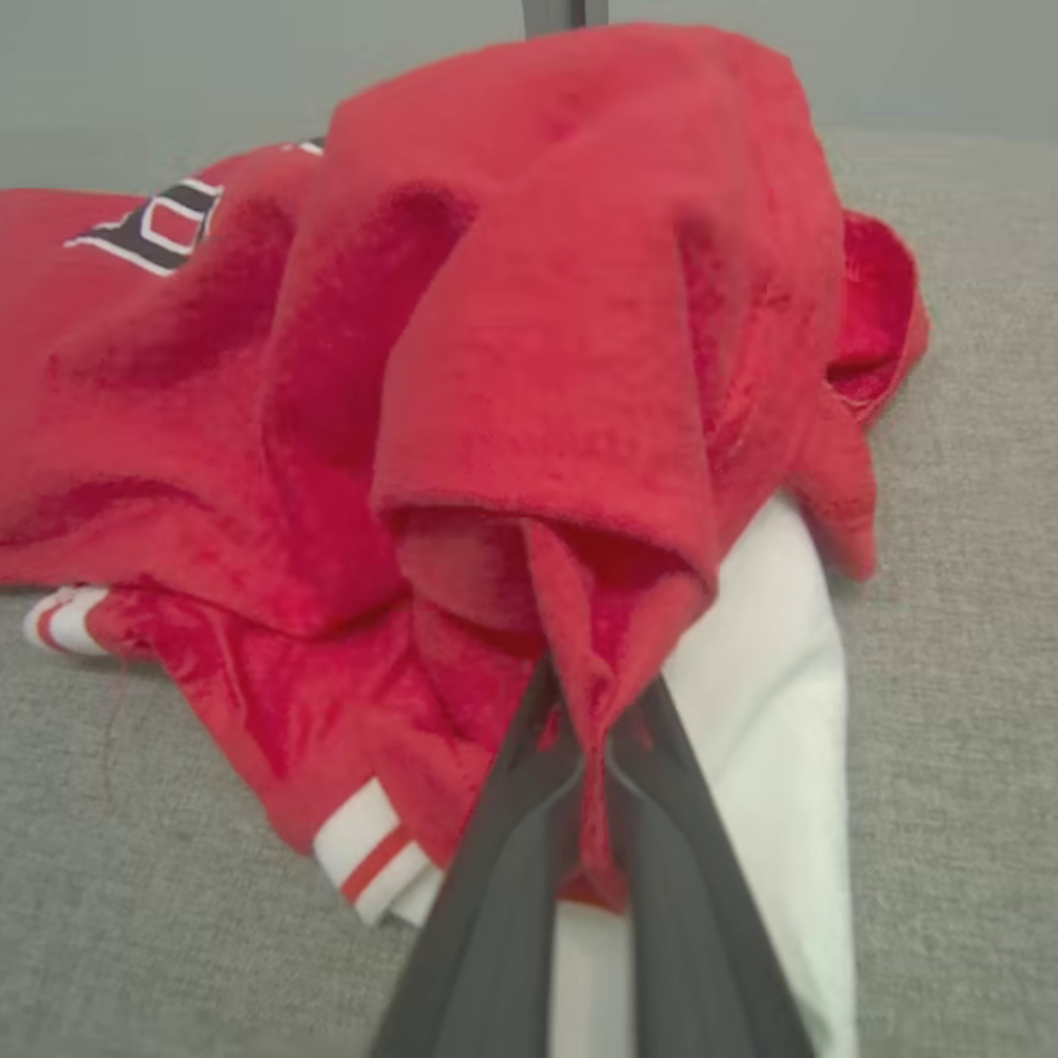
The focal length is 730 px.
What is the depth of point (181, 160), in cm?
29.5
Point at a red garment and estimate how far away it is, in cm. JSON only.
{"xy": [393, 401], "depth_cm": 9.1}
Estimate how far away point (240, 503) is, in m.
0.134
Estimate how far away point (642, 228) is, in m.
0.089
